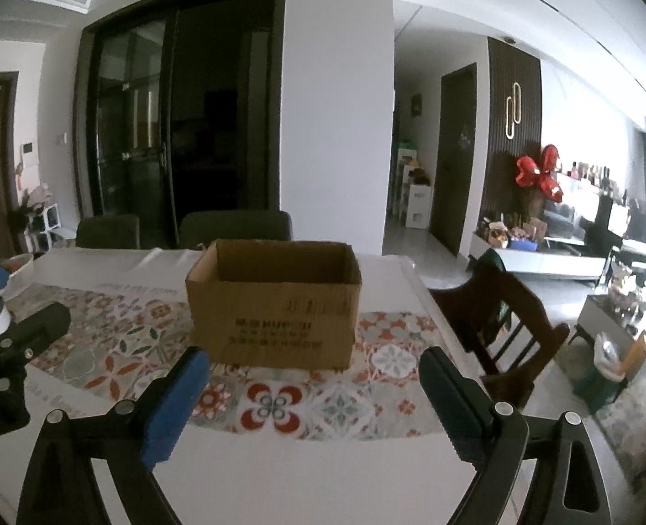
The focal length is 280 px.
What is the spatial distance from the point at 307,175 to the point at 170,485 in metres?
1.455

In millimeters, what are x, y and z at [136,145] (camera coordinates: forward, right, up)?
(1456, -1231, 786)

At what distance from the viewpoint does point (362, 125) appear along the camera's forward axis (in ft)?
4.461

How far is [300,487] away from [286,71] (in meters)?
1.596

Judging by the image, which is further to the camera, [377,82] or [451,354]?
[377,82]

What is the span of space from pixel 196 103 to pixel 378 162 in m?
1.167

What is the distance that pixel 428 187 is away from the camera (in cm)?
340.4

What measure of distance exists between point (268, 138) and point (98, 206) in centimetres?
140.3

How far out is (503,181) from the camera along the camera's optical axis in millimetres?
2158

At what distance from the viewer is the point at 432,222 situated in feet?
11.412

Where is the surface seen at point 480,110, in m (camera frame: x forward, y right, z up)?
(2.072, 1.496, 1.439)

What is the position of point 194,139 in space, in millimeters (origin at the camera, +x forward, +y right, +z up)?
(1512, -800, 779)

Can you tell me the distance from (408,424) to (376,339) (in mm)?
183

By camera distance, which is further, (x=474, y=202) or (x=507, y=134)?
(x=474, y=202)

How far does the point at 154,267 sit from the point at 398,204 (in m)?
3.588

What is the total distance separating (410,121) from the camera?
159.98 inches

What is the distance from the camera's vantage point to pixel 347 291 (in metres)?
0.345

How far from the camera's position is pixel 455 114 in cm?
267.1

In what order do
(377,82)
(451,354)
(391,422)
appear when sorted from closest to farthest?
(391,422), (451,354), (377,82)

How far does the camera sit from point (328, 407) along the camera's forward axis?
341mm

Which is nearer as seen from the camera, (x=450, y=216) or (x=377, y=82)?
(x=377, y=82)

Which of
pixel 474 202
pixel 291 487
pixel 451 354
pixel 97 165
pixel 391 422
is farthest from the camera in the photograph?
pixel 474 202

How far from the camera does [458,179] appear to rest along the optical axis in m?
2.759
